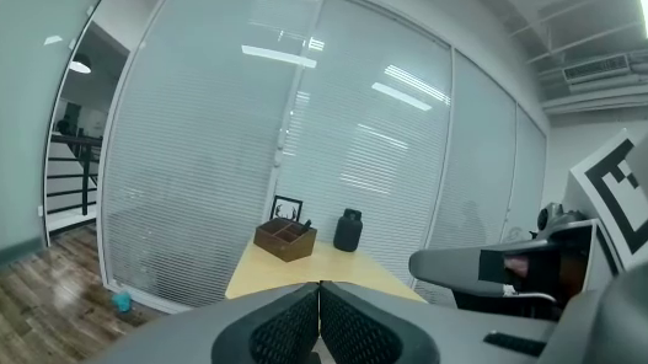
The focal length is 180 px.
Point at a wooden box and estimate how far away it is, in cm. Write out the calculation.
Location: (284, 237)
Opposite edges: (256, 230), (313, 249)
Span in pixels = √((313 - 256)² + (249 - 230)²) = 60 px
Actual span ≈ 24.4 cm
Distance from the camera = focal length × actual span / span in pixels = 180 × 24.4 / 60 = 73.2 cm
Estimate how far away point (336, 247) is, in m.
0.958
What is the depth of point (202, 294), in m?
0.926
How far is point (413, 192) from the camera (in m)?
1.163
